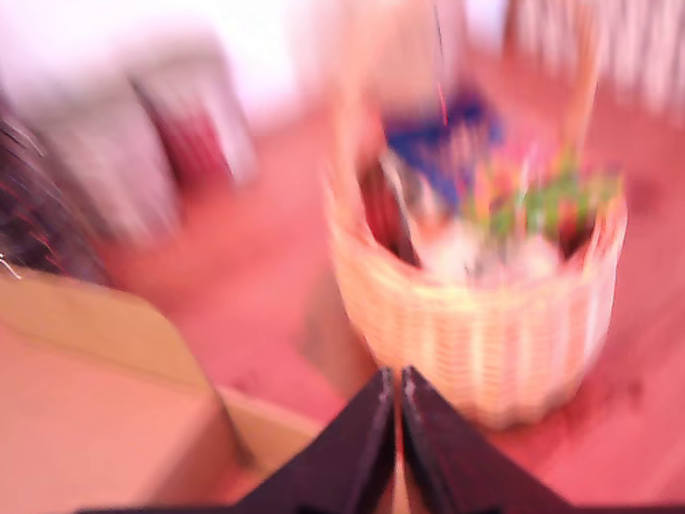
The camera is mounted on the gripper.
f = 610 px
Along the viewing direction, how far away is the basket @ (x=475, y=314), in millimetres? 358
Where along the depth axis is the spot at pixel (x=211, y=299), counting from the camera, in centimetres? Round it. 58
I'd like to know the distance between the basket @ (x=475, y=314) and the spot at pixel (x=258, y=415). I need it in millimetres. 147
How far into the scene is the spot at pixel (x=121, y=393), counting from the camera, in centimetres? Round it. 42
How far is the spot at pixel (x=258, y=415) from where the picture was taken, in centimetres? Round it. 38
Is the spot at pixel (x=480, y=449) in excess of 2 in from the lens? Yes.
